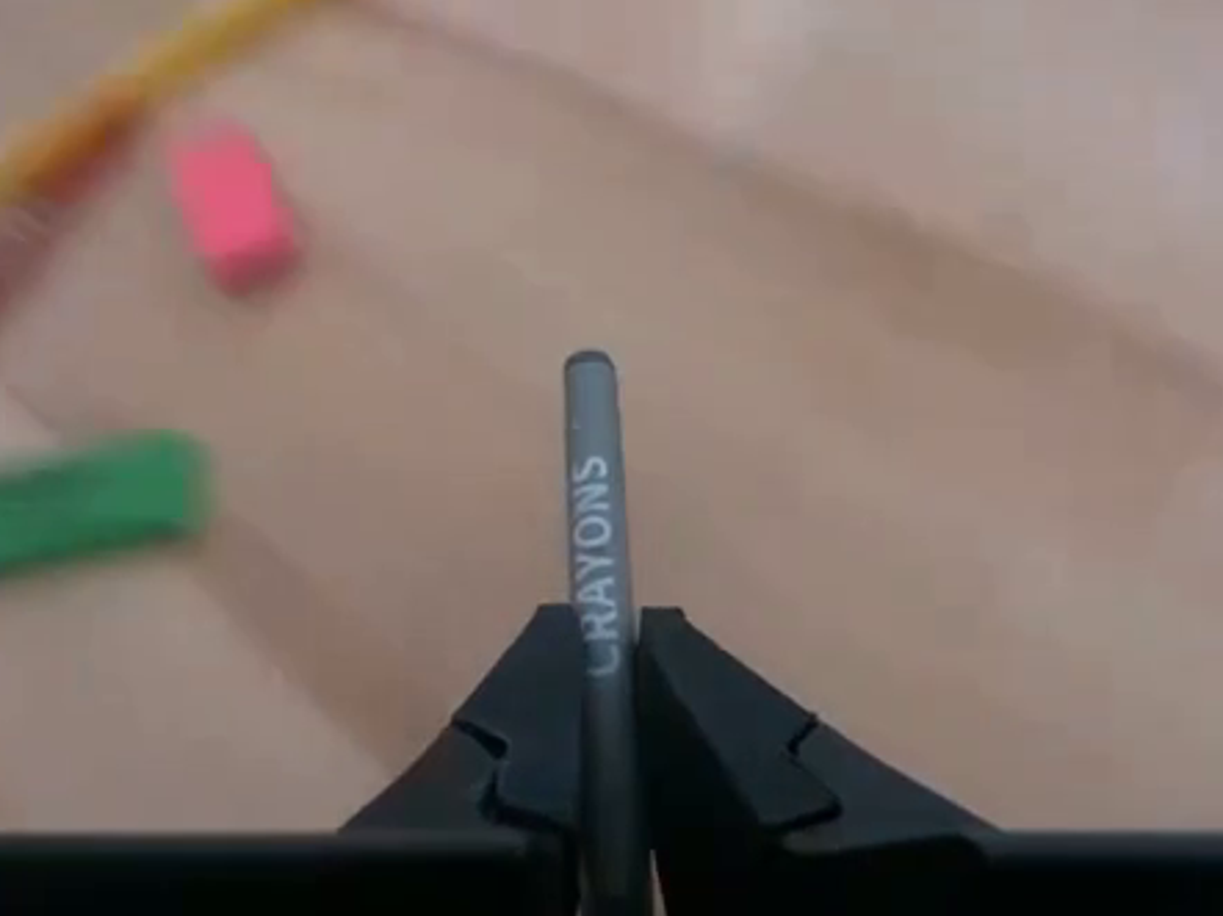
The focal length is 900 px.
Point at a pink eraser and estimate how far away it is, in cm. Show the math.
Position in the image: (231, 211)
Edges: (187, 228), (280, 192)
Apparent size = √((280 - 187)² + (228 - 192)²) = 100 px
Physical size ≈ 2.2 cm
Distance = focal length × physical size / apparent size = 900 × 2.2 / 100 = 19.8 cm
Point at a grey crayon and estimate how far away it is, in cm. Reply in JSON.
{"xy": [593, 513], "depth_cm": 11.2}
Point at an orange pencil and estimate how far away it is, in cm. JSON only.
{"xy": [106, 112], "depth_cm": 22.5}
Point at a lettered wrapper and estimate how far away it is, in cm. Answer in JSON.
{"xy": [596, 629], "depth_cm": 10.2}
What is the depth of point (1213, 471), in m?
0.140
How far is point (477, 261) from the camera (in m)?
0.185
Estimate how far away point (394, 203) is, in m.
0.197
